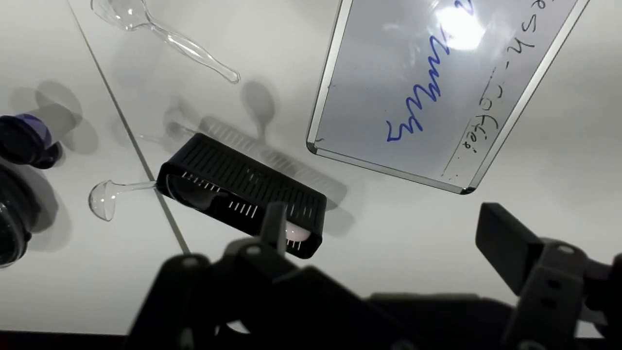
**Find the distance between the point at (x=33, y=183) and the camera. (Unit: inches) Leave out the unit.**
28.6

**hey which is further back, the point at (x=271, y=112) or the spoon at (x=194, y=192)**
point at (x=271, y=112)

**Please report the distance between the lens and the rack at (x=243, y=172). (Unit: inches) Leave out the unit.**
22.4

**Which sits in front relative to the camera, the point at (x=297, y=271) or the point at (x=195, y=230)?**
point at (x=297, y=271)

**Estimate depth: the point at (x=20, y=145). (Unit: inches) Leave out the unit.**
21.5

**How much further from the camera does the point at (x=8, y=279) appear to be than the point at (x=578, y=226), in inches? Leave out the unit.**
12.9

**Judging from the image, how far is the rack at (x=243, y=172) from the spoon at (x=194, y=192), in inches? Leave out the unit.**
4.2

